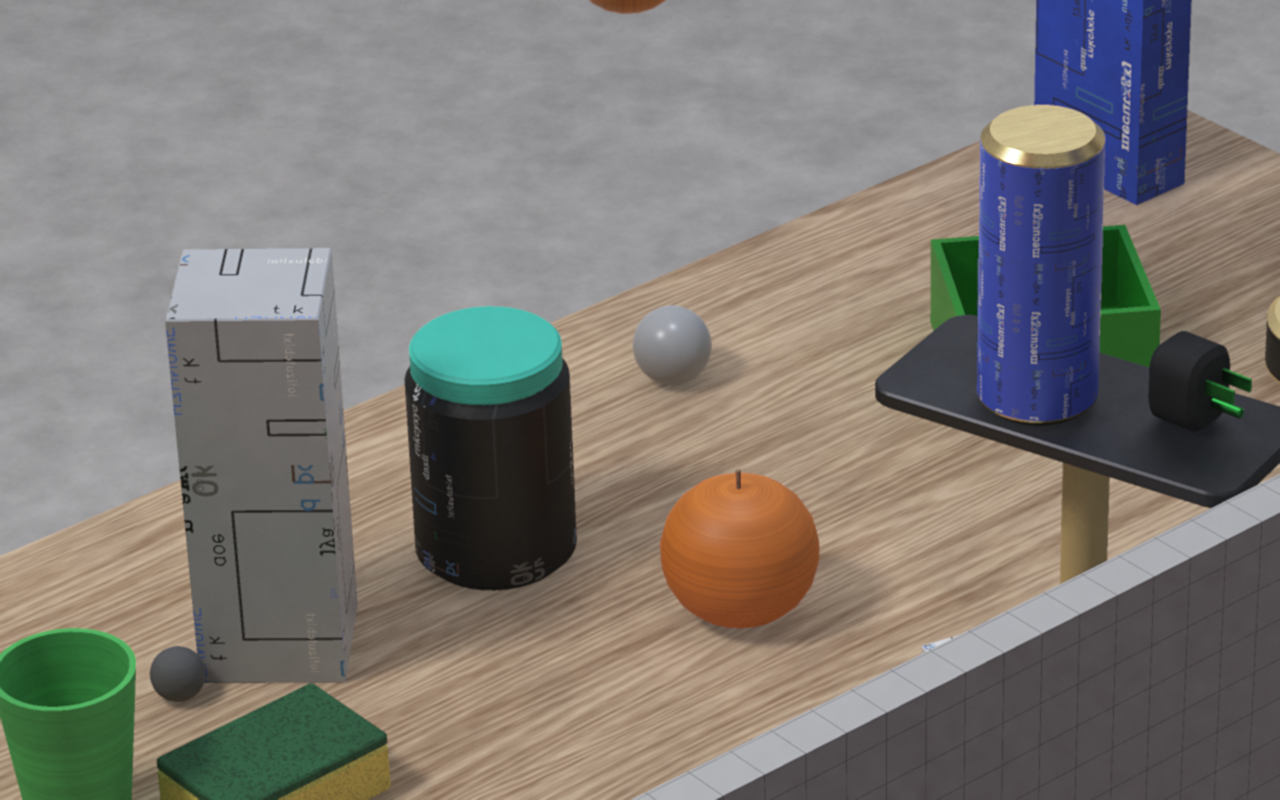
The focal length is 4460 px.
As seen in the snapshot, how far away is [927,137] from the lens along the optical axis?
420.9 cm

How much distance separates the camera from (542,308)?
3.950 metres

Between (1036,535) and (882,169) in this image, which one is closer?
(1036,535)

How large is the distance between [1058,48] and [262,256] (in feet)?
2.073

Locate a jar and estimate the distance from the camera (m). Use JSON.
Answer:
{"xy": [490, 448], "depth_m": 2.192}

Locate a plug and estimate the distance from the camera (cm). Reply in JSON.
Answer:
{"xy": [1193, 382], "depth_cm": 191.9}

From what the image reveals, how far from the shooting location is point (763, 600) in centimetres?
217.1

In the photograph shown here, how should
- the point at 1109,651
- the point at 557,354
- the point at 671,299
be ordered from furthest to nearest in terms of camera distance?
1. the point at 671,299
2. the point at 557,354
3. the point at 1109,651

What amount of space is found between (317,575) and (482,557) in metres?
0.112

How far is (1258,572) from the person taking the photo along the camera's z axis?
177.2 centimetres

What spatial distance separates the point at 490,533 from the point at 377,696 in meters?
0.108

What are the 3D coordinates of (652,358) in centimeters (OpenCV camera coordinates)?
(0.7, -2.2, 238.7)

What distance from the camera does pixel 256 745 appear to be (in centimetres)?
207.6

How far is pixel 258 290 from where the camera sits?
2.094 m

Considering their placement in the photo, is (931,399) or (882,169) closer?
(931,399)

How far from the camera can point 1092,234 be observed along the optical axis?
1.905m

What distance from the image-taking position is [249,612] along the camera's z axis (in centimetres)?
215.5

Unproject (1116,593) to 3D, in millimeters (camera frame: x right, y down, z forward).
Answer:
(184, 75, 1719)

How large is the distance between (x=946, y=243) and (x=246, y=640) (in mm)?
491
